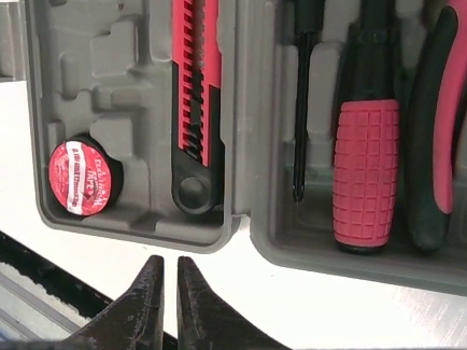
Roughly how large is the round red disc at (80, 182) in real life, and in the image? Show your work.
Real span ≈ 4.0 cm
Edges: (80, 141), (80, 214)
Apparent span = 214 − 141 = 73 px
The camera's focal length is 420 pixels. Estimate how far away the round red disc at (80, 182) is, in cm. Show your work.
Distance = focal length × real span ÷ apparent span = 420 × 4.0 ÷ 73 = 23.0 cm
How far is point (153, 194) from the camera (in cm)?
22.5
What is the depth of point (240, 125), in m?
0.18
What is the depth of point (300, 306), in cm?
19.7
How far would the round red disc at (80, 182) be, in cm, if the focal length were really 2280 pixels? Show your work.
Distance = focal length × real span ÷ apparent span = 2280 × 4.0 ÷ 73 = 124.9 cm
